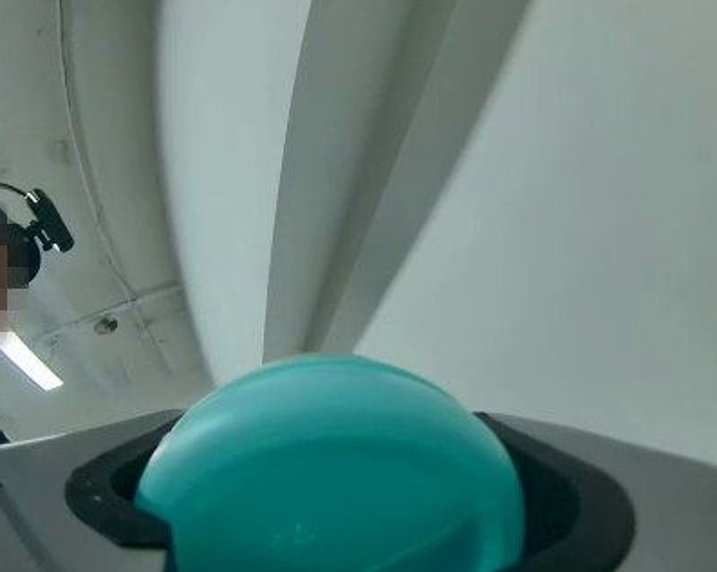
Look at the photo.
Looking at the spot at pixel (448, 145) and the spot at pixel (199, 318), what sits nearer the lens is the spot at pixel (448, 145).
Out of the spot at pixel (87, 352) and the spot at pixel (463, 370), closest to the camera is the spot at pixel (463, 370).
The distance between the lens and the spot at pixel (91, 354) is 2116 mm.
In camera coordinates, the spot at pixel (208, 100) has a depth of 477 mm.
